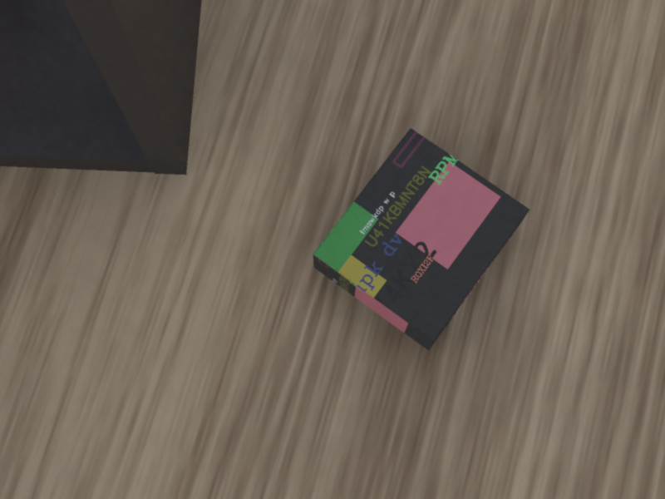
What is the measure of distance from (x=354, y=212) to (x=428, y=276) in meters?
0.047

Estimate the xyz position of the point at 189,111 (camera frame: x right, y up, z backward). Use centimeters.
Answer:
(-7.5, 7.2, -50.1)

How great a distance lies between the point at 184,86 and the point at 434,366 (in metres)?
0.187

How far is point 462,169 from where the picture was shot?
1.541ft

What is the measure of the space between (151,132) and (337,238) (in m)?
0.101

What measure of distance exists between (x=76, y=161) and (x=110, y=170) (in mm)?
19

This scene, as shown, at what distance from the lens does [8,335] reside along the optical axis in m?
0.476

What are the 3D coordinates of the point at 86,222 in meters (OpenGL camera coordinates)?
(-0.126, 0.014, -0.491)

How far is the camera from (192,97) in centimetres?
50.7

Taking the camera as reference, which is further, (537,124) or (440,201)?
(537,124)

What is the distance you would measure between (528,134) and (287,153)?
0.418 ft

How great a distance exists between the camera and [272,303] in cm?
48.1

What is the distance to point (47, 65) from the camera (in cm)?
49.6

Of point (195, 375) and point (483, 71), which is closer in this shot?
point (195, 375)

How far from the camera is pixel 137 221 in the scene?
492mm

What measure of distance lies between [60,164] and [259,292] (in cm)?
12.3

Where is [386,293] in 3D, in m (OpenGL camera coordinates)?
(0.025, -0.021, -0.453)

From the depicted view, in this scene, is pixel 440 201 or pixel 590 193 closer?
pixel 440 201

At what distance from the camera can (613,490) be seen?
0.458 meters

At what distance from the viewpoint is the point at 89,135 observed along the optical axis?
486 mm

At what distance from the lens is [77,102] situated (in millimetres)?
491
